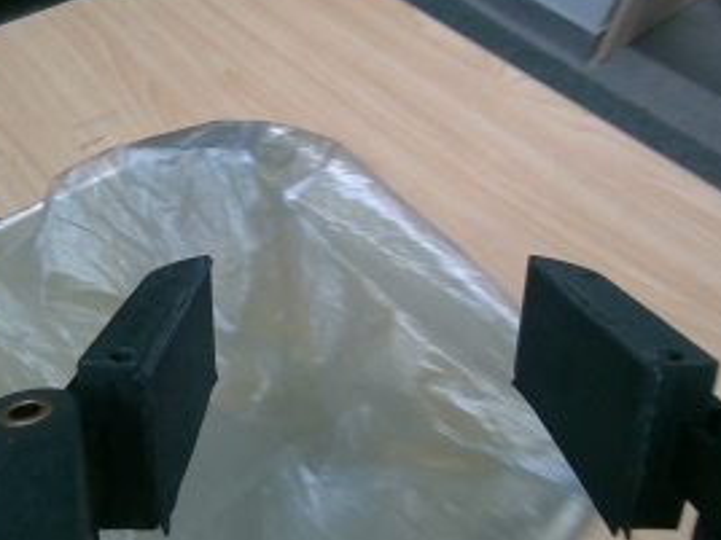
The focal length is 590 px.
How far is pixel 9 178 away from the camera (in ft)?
1.163

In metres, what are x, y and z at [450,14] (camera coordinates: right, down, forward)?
(0.240, -0.687, 1.575)

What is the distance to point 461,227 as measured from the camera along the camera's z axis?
14.61 inches

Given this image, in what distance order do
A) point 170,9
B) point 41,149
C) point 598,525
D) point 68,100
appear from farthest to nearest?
point 170,9, point 68,100, point 41,149, point 598,525

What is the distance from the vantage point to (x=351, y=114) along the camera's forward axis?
42.2cm

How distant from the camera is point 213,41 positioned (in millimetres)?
456

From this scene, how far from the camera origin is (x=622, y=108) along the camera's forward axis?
55.64 inches

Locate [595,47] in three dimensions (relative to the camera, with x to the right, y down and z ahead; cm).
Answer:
(58.1, -55.5, 147.9)

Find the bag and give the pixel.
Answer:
(289, 342)

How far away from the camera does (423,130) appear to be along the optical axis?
1.377ft

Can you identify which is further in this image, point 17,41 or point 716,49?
point 716,49

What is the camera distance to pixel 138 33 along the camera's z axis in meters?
0.453

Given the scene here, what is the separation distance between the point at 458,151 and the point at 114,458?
0.371m

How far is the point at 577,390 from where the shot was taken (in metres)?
0.086

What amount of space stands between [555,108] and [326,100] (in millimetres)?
173

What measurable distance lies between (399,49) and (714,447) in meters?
0.451

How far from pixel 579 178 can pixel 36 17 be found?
44.0 cm

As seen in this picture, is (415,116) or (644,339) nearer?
(644,339)
